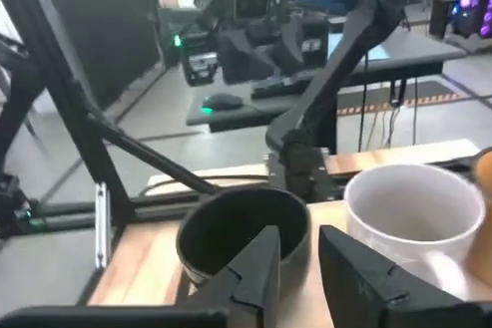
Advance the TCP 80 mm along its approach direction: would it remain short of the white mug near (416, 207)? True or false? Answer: true
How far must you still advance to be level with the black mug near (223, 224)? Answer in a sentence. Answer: The forward offset of the black mug near (223, 224) from the gripper's fingertips along the gripper's pointing direction is 171 mm.
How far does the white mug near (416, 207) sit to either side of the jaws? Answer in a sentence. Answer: The lateral shift required before the jaws line up with the white mug near (416, 207) is 125 mm to the right.
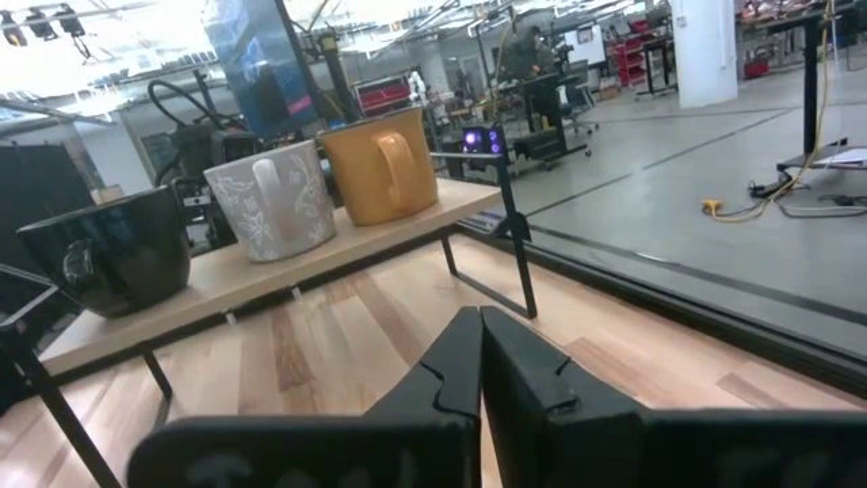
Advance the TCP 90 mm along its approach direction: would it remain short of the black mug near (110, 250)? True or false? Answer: true
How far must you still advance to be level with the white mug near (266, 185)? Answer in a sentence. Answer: The forward offset of the white mug near (266, 185) from the gripper's fingertips along the gripper's pointing direction is 233 mm.
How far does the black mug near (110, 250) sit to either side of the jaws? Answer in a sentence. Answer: The lateral shift required before the jaws line up with the black mug near (110, 250) is 249 mm to the left.
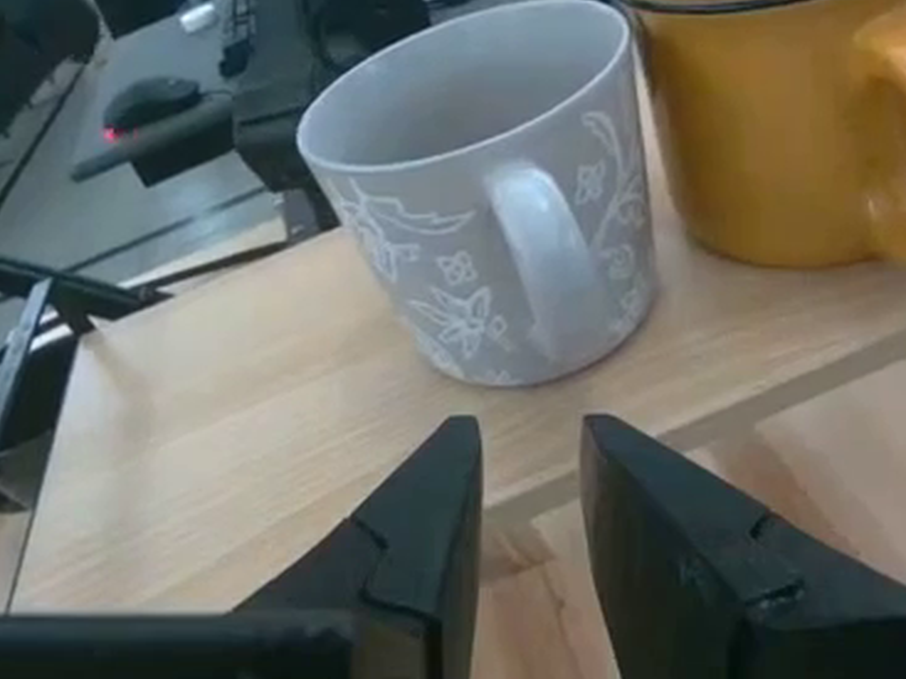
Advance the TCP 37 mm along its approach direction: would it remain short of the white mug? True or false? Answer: true
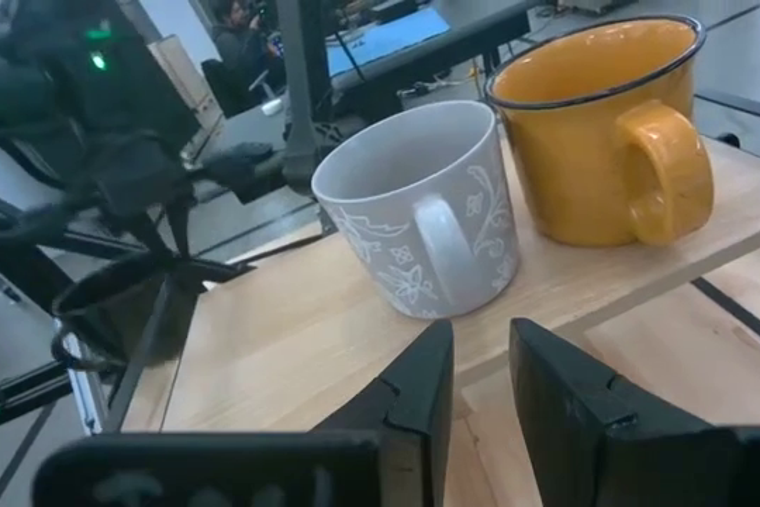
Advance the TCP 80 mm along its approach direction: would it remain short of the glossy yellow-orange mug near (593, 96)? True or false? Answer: true
